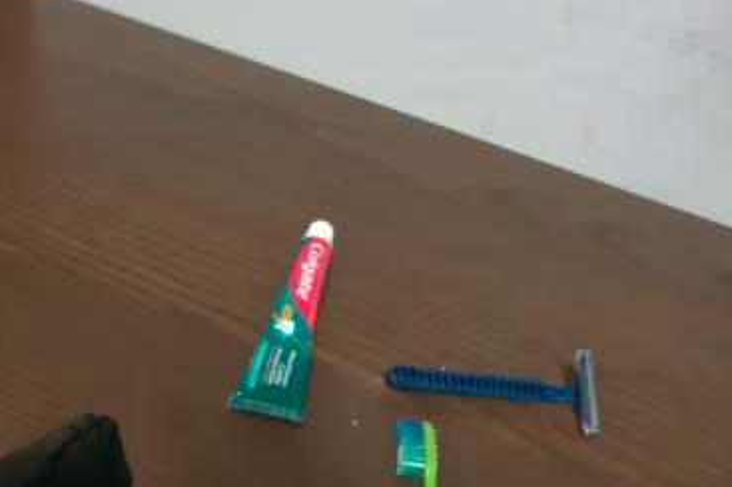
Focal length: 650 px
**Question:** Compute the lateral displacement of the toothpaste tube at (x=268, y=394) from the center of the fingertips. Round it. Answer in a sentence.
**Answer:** To line the gripper up with the toothpaste tube, it needs to move 3 in to the left.

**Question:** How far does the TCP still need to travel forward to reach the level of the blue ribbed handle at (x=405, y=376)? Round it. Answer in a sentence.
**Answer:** The approach-axis offset between the TCP and the blue ribbed handle is 8 in.

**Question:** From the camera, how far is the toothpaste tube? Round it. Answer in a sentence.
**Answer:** The distance between the lens and the toothpaste tube is 12 in.

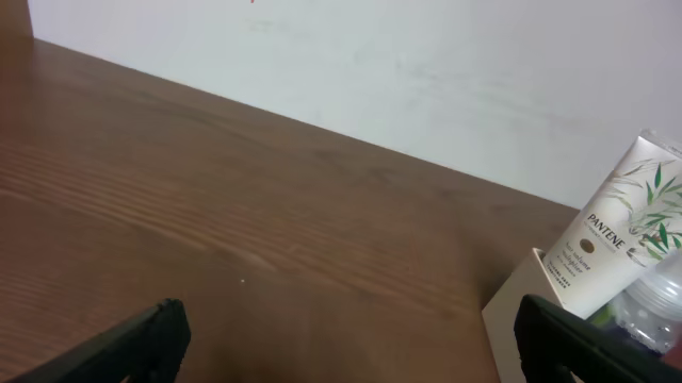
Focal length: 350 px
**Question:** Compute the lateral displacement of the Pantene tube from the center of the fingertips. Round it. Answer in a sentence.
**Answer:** To line the gripper up with the Pantene tube, it needs to move 8 in to the right.

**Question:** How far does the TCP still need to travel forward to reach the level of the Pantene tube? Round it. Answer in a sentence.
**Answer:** The approach-axis offset between the TCP and the Pantene tube is 5 in.

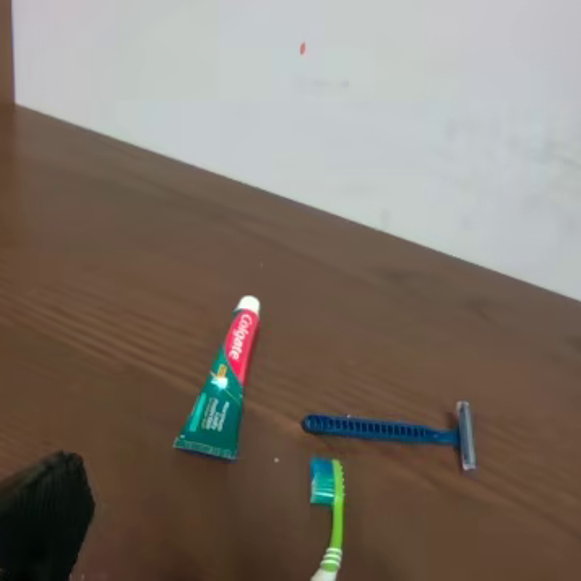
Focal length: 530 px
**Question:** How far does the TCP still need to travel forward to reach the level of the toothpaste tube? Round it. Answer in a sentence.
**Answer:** The approach-axis offset between the TCP and the toothpaste tube is 6 in.

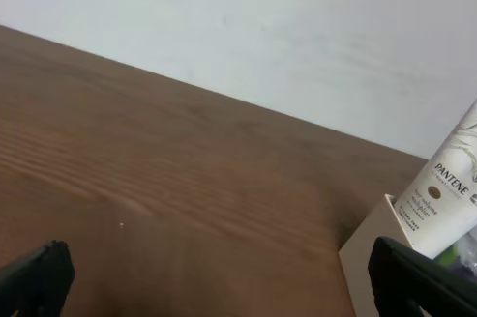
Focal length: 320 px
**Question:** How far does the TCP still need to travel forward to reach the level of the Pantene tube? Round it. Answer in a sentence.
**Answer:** The approach-axis offset between the TCP and the Pantene tube is 5 in.

